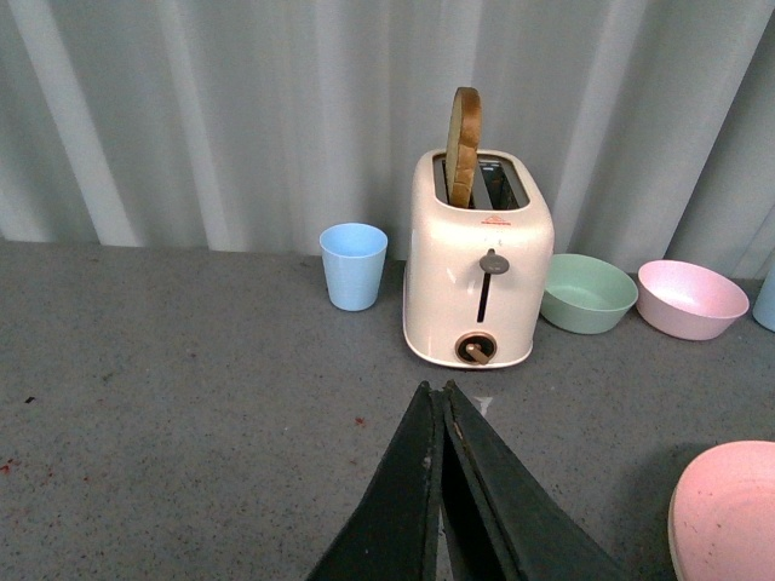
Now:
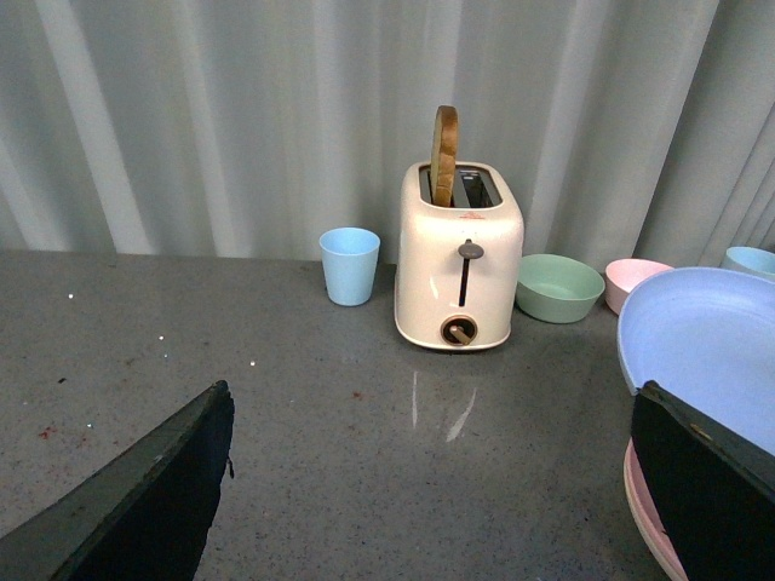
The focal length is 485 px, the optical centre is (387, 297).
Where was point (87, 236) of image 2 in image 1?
[68, 225]
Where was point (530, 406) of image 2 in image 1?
[555, 436]
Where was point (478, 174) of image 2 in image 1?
[500, 165]
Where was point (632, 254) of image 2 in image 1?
[665, 253]
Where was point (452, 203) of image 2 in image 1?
[471, 203]
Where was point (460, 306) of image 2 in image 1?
[479, 322]
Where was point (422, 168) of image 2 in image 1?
[436, 157]
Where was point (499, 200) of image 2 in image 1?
[525, 199]
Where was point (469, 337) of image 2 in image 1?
[487, 355]
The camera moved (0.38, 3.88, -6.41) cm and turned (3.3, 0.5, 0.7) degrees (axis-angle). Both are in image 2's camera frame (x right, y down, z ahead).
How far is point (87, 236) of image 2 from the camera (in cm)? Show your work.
In image 1: (68, 225)
Lens distortion: small
Corrected for the turn = (68, 225) rotated by (-3.3, -0.5, -0.7) degrees = (63, 257)
Disparity in x = 63 - 87 = -24 px
Pixels from centre = 63 - 387 = -324 px
Depth = (focal length * move right - pixels from centre * move ahead) / disparity = (485 * 0.38 - (-324) * (-6.41)) / (-24) = (184.3 - 2076.84) / (-24) = -1892.54 / (-24) = 78.9 cm
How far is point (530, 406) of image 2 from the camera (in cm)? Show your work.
In image 1: (555, 436)
Lens distortion: small
Corrected for the turn = (555, 436) rotated by (-3.3, -0.5, -0.7) degrees = (555, 464)
Disparity in y = 464 - 406 = 58 px
Pixels from centre = 464 - 297 = 167 px
Depth = (focal length * move down - pixels from centre * move ahead) / disparity = (485 * 3.88 - 167 * (-6.41)) / 58 = (1881.8 - (-1070.47)) / 58 = 2952.27 / 58 = 50.9 cm
